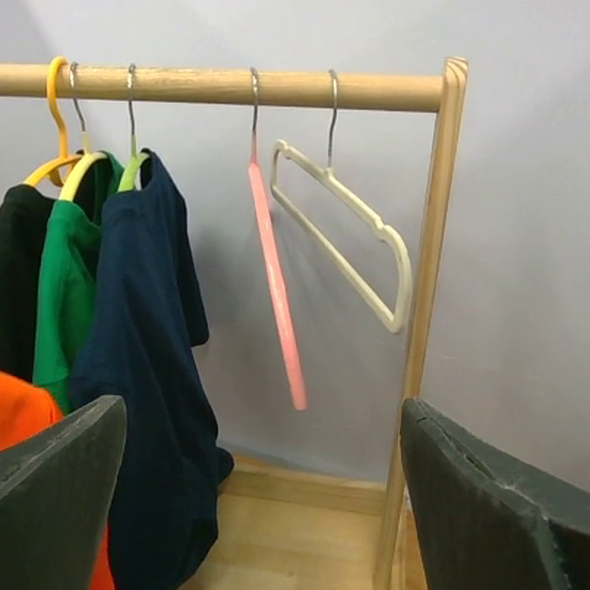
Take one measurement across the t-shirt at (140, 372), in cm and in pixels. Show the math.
Actual size ≈ 33.4 cm
Edges: (109, 199), (179, 583)
Size in the image = sqrt((179 - 109)^2 + (583 - 199)^2) = 390 px
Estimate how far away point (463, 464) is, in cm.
9.9
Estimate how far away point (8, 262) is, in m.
0.41
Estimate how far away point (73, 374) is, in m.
0.39
